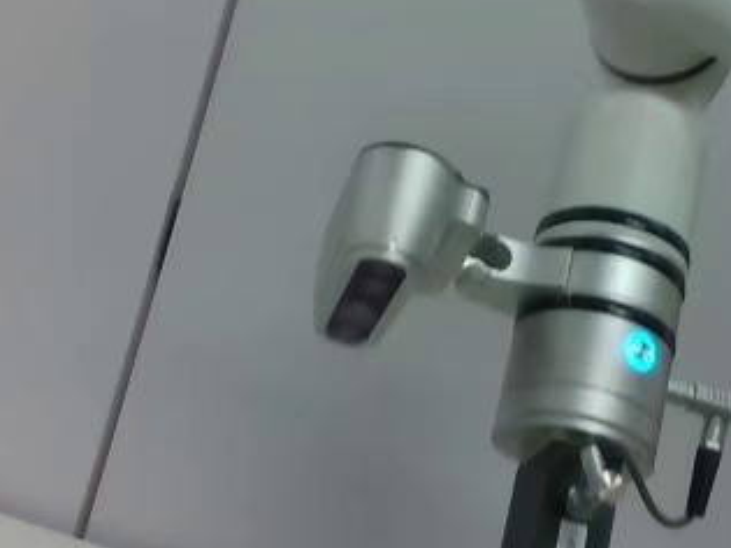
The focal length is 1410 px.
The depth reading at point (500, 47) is 30in.
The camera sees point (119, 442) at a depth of 32in.
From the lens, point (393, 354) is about 31in away.
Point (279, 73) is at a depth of 31in.
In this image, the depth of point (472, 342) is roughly 31in.
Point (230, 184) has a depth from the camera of 31in.
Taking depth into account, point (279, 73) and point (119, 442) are 9in apart.
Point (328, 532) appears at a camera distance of 32in.
